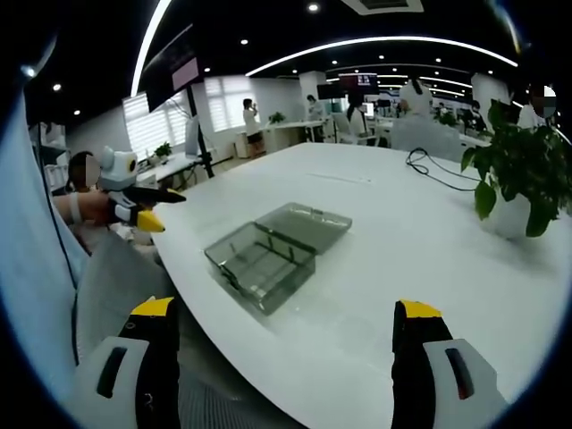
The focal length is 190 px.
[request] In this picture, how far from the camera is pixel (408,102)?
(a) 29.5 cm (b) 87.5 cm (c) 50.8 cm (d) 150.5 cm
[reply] (d)
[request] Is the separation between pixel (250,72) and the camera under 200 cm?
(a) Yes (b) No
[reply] (b)
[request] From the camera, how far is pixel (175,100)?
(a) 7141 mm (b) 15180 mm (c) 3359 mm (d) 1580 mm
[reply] (c)
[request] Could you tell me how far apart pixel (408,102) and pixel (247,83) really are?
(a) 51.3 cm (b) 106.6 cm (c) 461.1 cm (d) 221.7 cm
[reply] (c)
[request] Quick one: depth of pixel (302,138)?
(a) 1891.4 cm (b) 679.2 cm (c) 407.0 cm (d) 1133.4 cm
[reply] (c)
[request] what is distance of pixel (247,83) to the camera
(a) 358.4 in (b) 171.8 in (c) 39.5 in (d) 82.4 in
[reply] (b)
